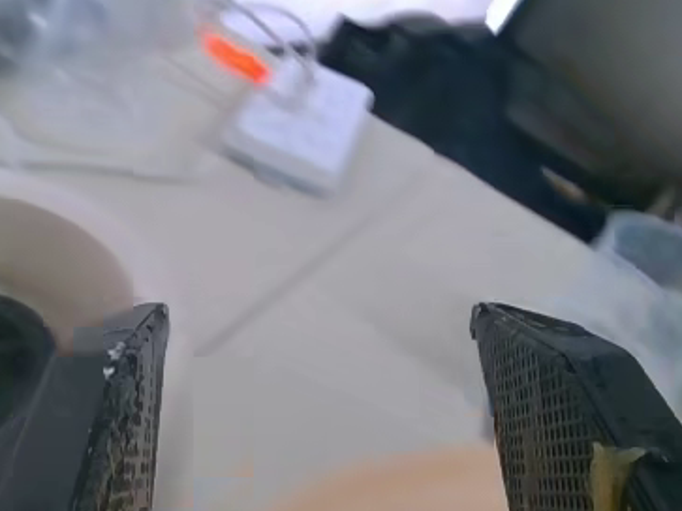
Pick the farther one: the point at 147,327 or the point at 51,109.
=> the point at 51,109
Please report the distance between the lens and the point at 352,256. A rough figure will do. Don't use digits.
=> five hundred one millimetres
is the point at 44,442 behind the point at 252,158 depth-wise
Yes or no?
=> no
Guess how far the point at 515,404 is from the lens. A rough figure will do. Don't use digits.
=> ninety-three millimetres
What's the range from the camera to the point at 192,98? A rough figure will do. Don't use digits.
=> five hundred seventy-nine millimetres
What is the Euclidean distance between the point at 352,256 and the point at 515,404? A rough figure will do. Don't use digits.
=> four hundred nine millimetres
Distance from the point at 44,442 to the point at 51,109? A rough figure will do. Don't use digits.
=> four hundred sixty-eight millimetres
